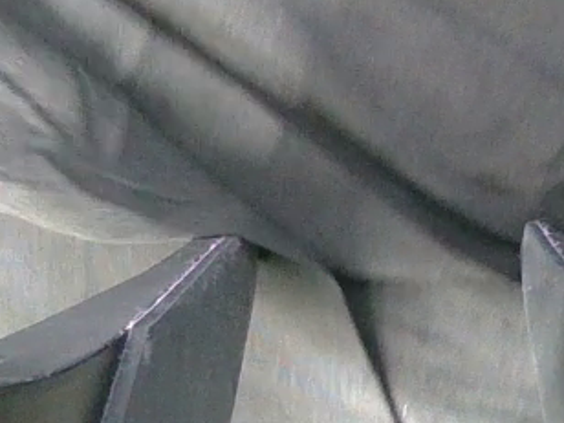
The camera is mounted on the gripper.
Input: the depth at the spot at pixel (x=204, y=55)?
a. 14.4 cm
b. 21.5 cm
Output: a.
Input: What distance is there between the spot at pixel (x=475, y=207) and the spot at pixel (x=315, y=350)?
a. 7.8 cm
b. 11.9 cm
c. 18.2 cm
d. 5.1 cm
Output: d.
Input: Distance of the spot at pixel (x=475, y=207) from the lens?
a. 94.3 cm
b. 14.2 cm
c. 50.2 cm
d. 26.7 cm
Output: b.
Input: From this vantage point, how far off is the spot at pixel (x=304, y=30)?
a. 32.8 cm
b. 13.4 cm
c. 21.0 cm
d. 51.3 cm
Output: b.
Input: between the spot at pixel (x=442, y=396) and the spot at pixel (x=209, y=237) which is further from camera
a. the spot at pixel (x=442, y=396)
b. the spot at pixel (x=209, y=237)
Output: a.
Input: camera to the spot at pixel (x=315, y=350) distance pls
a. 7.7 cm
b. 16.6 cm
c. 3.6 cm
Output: b.
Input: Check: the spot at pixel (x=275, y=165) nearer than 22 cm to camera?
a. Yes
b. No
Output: a.
